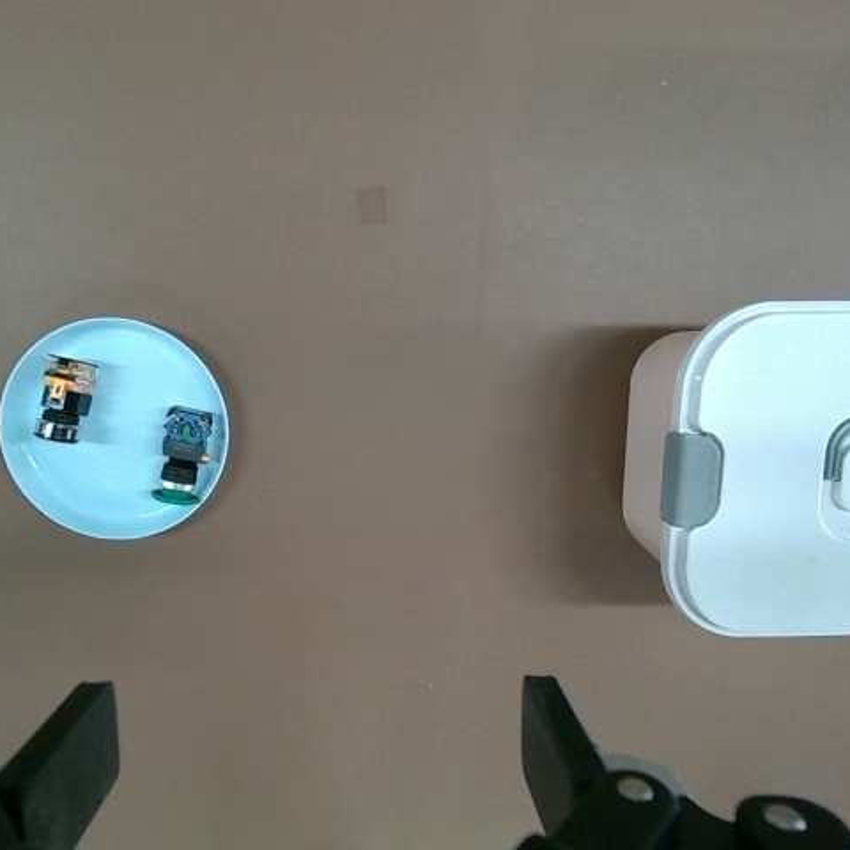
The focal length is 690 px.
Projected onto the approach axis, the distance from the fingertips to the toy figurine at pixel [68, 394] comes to 37.8 centimeters.
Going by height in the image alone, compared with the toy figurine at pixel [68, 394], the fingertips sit lower.
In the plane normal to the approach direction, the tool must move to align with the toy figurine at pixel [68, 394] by 22.5 centimeters to the left and 6.0 centimeters up.
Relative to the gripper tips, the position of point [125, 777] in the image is lower.
